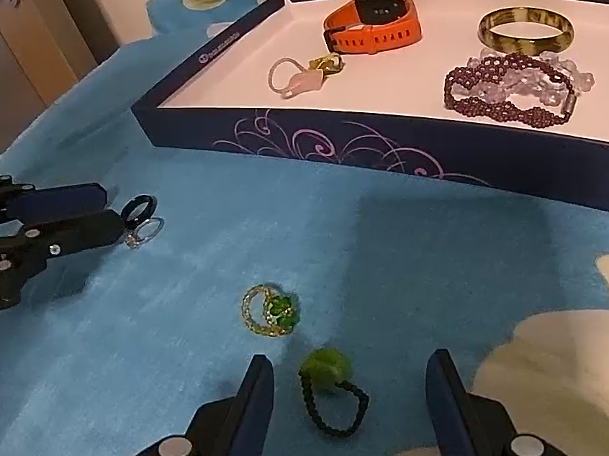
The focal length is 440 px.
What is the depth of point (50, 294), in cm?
20.2
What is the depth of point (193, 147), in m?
0.250
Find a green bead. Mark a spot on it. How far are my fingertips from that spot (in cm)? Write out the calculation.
Where the fingertips would meet: pixel (350, 378), depth ≈ 12.9 cm
Green bead: pixel (325, 367), depth ≈ 12.8 cm
Ahead = object depth - fingertip depth = 12.8 - 12.9 = -0.1 cm
Right of the fingertips ≈ -0.7 cm
Down from the fingertips ≈ -0.4 cm
Straight-line distance = sqrt(ahead^2 + right^2 + down^2) = sqrt((-0.1)^2 + (-0.7)^2 + (-0.4)^2) = 0.8 cm
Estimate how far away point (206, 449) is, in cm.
7.9
